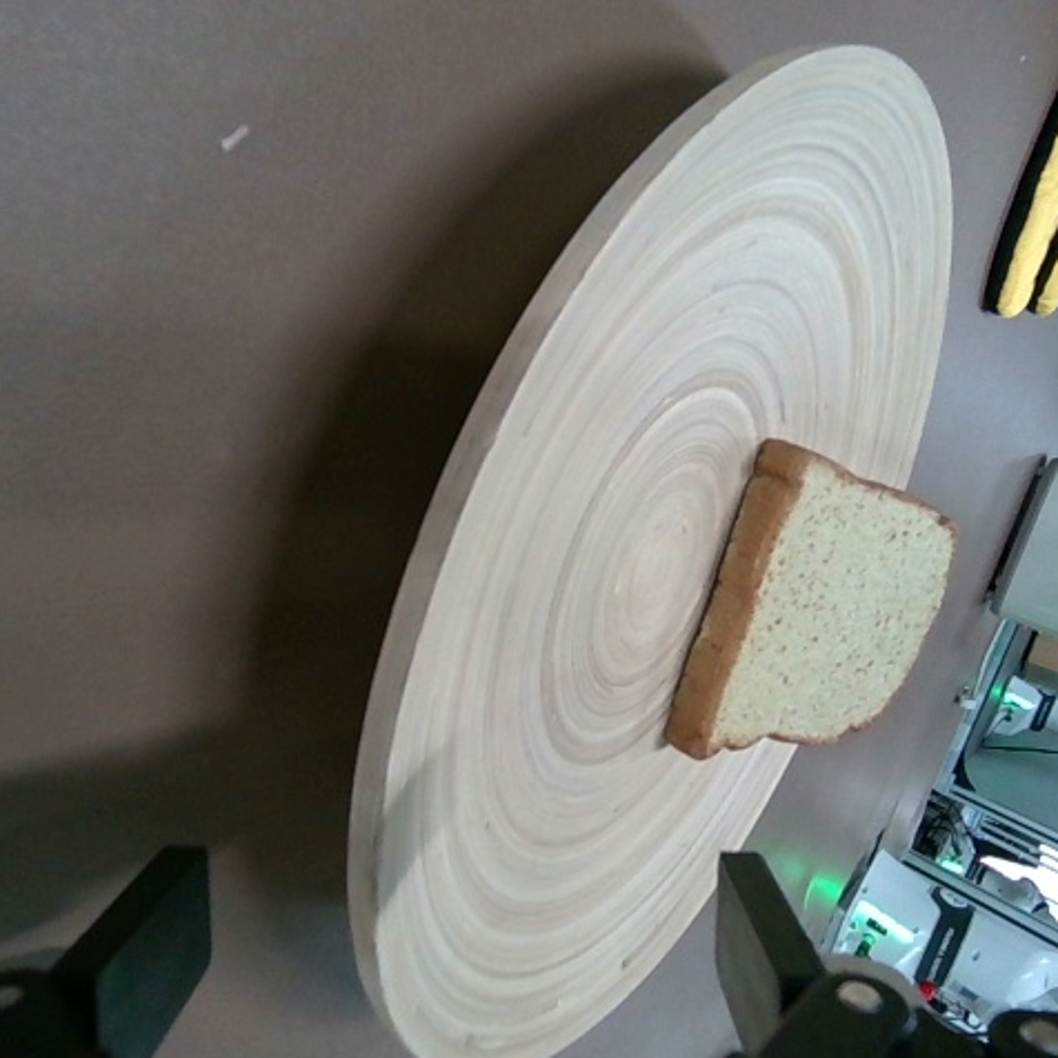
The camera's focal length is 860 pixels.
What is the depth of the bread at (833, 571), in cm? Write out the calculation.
Real span: about 10.6 cm
Edge pixels: (775, 739), (866, 479)
Span in pixels = sqrt((866 - 775)^2 + (739 - 479)^2) = 275 px
Distance from the camera = focal length * real span / span in pixels = 860 * 10.6 / 275 = 33.1 cm
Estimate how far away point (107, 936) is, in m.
0.12
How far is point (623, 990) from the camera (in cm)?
30.4
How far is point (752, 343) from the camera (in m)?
0.26
